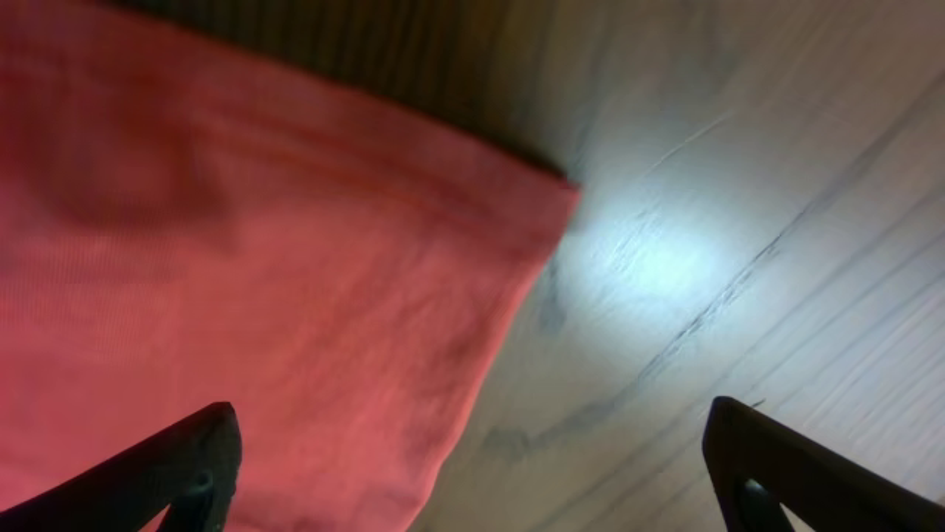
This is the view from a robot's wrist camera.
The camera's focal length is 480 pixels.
(1) Robot, how far forward along the tool axis is the red cloth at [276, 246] from your fingertips in mm? A rough figure will do. Answer in JSON.
Solution: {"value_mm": 41}
(2) The gripper should point straight at the red cloth. How far must it move in each in-plane direction in mm? A rough figure will do. Answer in JSON. Use signs: + is left and up.
Solution: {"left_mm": 49, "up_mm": 24}
